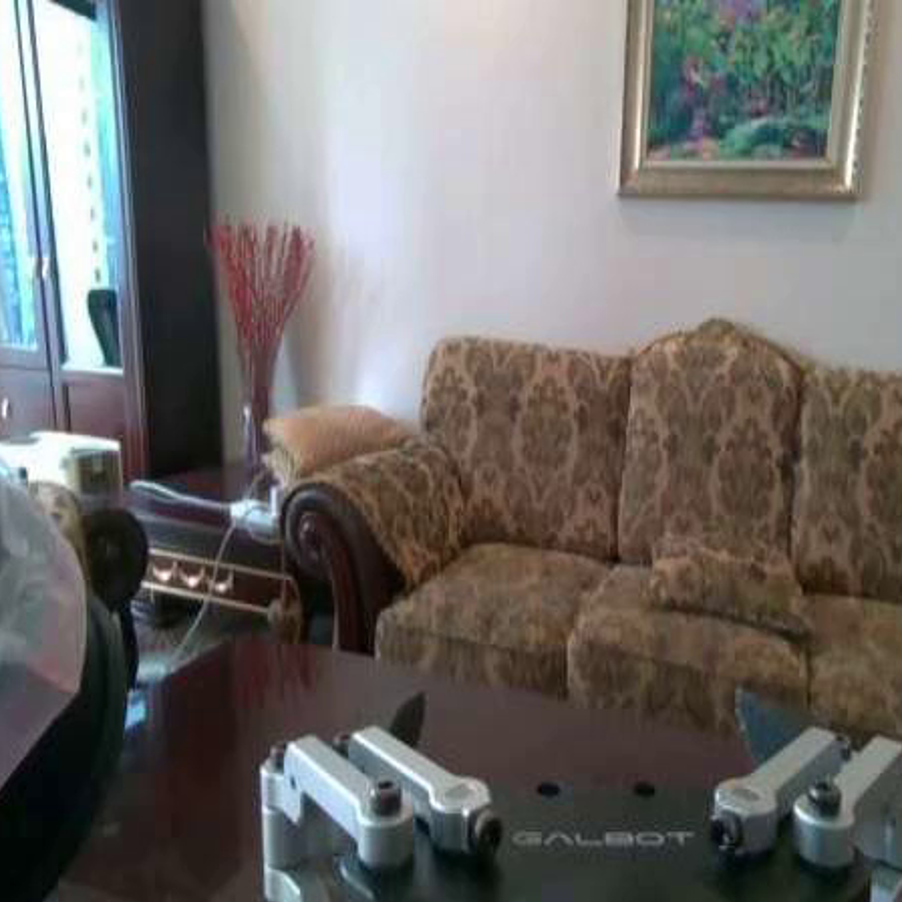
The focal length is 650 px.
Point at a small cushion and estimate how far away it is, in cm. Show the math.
Position in the image: (315, 437)
Edges: (265, 455), (384, 415)
Apparent span = √((384 - 265)² + (455 - 415)²) = 126 px
Real span ≈ 44.8 cm
Depth = focal length × real span / apparent span = 650 × 44.8 / 126 = 231.1 cm
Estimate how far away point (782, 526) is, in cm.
204.2
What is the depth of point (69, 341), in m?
2.659
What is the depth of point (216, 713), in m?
1.128
